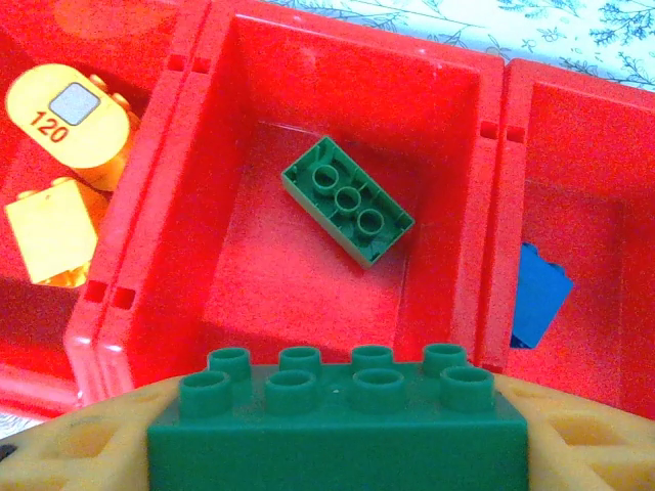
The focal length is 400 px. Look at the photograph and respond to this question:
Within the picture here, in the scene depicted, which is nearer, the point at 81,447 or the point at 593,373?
the point at 81,447

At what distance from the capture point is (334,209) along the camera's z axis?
199mm

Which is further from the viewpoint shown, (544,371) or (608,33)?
(608,33)

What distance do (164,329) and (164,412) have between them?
0.313 feet

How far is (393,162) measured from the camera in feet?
0.74

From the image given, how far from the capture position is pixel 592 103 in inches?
6.34

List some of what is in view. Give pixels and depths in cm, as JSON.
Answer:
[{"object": "held green brick", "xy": [338, 427], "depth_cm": 5.9}]

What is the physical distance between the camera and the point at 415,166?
22.6 centimetres

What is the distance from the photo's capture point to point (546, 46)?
0.840 feet

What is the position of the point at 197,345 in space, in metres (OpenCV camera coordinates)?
(-0.066, 0.049, 0.196)

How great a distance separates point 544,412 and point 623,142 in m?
0.17

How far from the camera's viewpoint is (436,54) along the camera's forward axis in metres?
0.16

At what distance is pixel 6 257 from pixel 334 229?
0.554 feet

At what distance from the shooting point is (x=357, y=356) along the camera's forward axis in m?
0.08

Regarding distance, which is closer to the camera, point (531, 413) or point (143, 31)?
point (531, 413)

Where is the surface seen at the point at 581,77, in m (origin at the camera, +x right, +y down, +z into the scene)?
(0.101, -0.068, 0.159)

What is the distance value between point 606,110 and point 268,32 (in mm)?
142

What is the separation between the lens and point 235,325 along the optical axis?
0.20m
